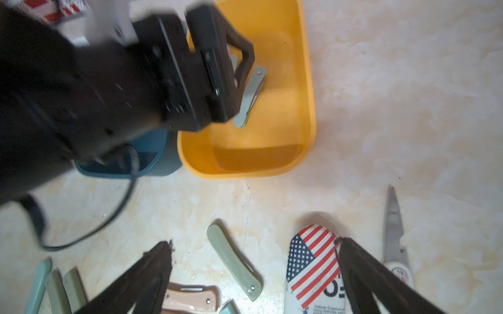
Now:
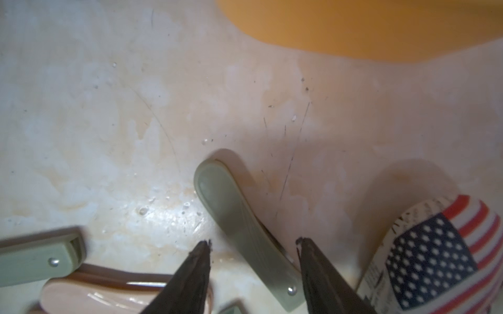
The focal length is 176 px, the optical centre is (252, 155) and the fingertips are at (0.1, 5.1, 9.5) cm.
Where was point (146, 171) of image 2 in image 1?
[190, 232]
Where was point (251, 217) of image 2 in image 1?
[230, 249]
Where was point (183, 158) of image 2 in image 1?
[204, 225]
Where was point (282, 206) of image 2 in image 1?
[245, 242]
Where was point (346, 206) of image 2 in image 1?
[276, 239]
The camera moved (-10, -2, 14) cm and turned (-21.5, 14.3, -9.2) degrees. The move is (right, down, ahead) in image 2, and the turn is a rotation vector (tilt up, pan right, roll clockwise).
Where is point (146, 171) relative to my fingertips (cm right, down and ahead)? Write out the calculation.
Same point in image 1: (190, 232)
Lens distortion: small, but non-square pixels can throw off triangulation
Estimated depth ≈ 10.7 cm
Right of the camera = (x - centre x) · depth / focal length = (146 - 252) · 10.7 / 176 = -6.4 cm
Down from the camera = (y - centre y) · depth / focal length = (171 - 155) · 10.7 / 176 = 1.0 cm
From the fingertips = (right, down, depth) - fingertips = (-6.4, 1.0, 10.7) - (0.1, 5.1, 9.5) = (-6.5, -4.1, 1.2) cm
If I closed now, would that point be between the fingertips? no
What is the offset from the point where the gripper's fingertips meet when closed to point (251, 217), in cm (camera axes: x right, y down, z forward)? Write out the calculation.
Same point in image 1: (230, 249)
Lens distortion: small
With the camera's turn undone = (230, 249) rotated by (21.5, -14.3, 9.2) degrees = (179, 171)
Shift in x = 179 - 251 = -72 px
Pixels from centre = 179 - 252 = -73 px
Depth = (focal length · move right - pixels from centre · move ahead) / shift = (176 · (-10) - (-73) · 14) / (-72) = (-1760 - (-1022)) / (-72) = -738 / (-72) = 10.2 cm
Right of the camera ≈ 0.0 cm
Down from the camera ≈ 3.4 cm
From the fingertips = (right, down, depth) - fingertips = (0.0, 3.4, 10.2) - (0.1, 5.1, 9.5) = (-0.1, -1.7, 0.7) cm
If I closed now, would that point be between the fingertips? maybe
